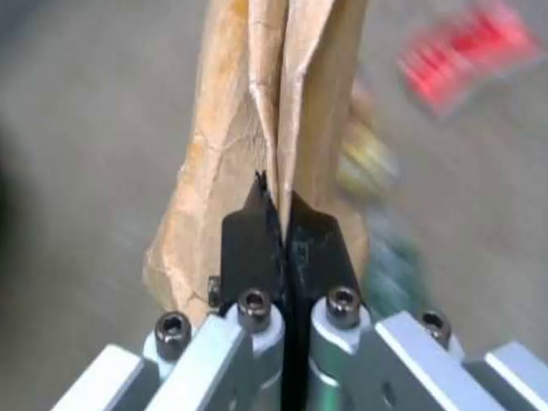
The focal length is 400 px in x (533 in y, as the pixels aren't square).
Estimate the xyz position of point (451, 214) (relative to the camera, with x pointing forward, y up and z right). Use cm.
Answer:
(53.6, -0.9, 22.5)

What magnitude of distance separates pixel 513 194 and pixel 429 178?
0.10 metres

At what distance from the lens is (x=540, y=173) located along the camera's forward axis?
0.54 meters

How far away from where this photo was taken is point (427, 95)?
0.65 meters

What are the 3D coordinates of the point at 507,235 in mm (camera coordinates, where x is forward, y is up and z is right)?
(507, -27, 277)

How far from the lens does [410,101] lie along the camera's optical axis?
651mm

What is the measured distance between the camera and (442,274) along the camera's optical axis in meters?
0.50

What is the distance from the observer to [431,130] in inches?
24.10

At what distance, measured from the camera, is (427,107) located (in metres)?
0.64

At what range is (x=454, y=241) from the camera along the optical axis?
518mm

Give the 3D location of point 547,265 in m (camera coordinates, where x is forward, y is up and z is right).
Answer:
(0.480, -0.051, 0.305)

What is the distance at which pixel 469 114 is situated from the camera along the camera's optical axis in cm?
61.2

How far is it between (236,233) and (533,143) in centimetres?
56.9

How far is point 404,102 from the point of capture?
65.1 centimetres
